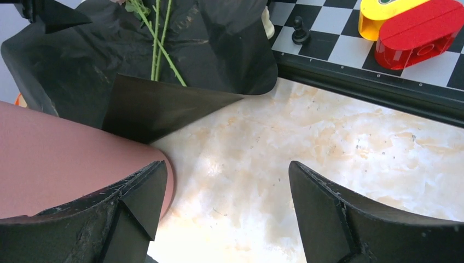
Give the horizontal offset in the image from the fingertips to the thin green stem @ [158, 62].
left 5 inches

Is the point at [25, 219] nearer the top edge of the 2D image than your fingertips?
nope

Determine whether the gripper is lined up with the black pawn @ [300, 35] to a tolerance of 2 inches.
nope

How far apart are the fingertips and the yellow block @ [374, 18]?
8 inches

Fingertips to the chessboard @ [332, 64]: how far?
7 inches

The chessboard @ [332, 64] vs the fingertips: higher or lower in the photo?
higher

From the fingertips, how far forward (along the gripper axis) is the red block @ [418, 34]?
4 inches

